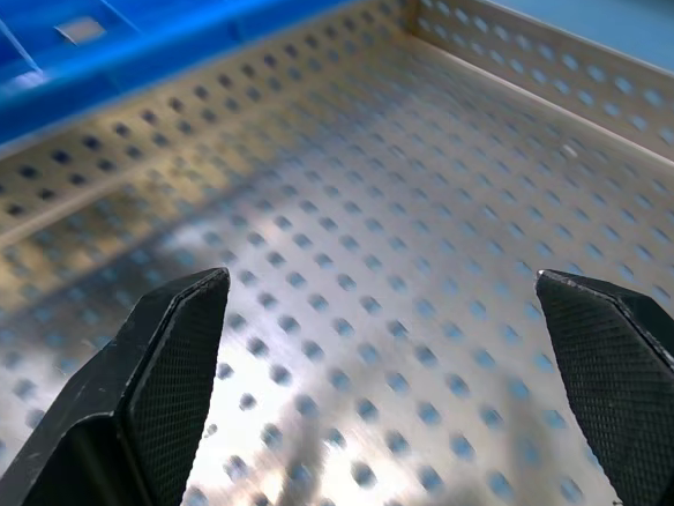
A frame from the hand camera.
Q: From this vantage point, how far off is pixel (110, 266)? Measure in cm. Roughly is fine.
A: 20
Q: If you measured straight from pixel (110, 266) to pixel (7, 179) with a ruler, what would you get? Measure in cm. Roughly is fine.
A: 6
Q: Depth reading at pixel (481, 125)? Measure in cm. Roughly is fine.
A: 25
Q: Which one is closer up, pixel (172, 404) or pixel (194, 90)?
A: pixel (172, 404)
